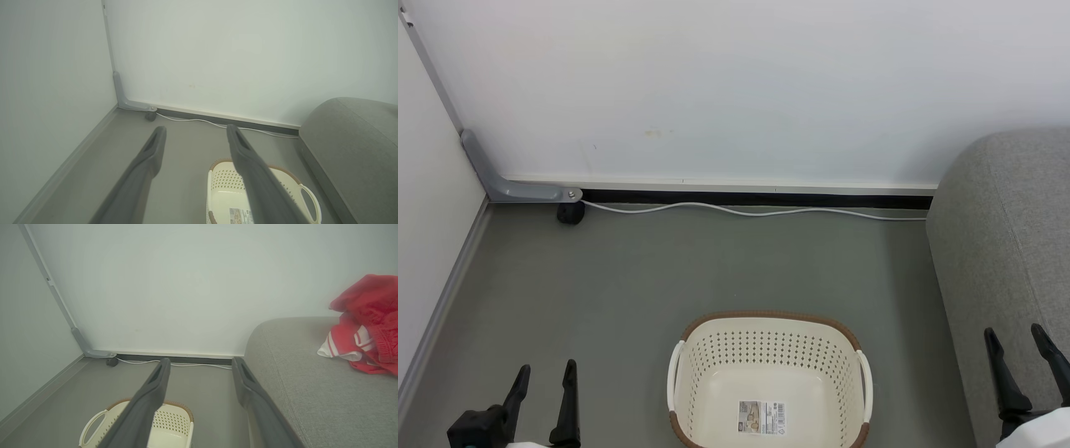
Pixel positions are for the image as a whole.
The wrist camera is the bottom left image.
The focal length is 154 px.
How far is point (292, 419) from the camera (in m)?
0.24
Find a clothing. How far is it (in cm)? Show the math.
Location: (366, 326)
Endpoints: (357, 281), (357, 369)
Span in pixels = 369 - 281 = 88 px
Real span ≈ 15.8 cm
Distance from the camera = focal length · real span / span in pixels = 154 · 15.8 / 88 = 27.7 cm
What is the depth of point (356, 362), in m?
0.27
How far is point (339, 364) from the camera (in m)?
0.28
